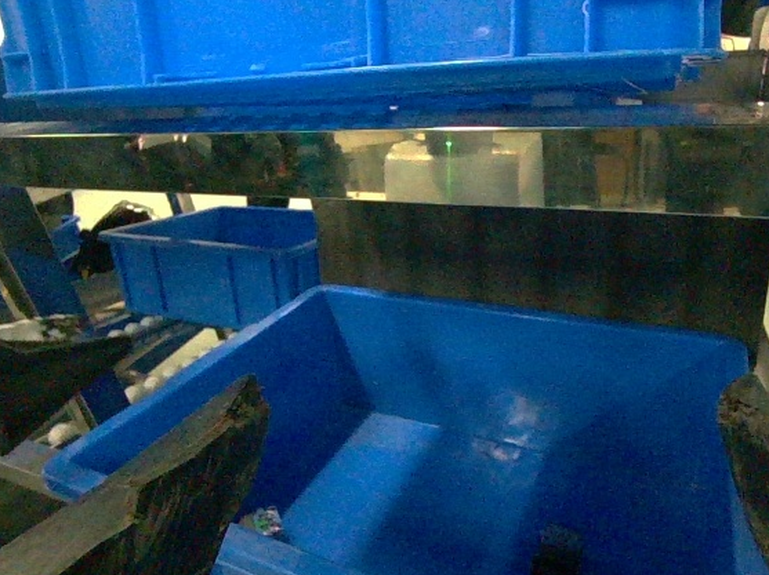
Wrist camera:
What's the depth of the green button in this frame? No need to be exact. Use a full sentence.
Answer:
Seen from the camera, the green button lies at a depth of 45 centimetres.
Sideways and up-down adjustment to point the claw at the green button? No need to be exact. Use a full sentence.
Answer:
Aiming the tool tip at the green button without moving forward requires 8 centimetres right and 36 centimetres down.
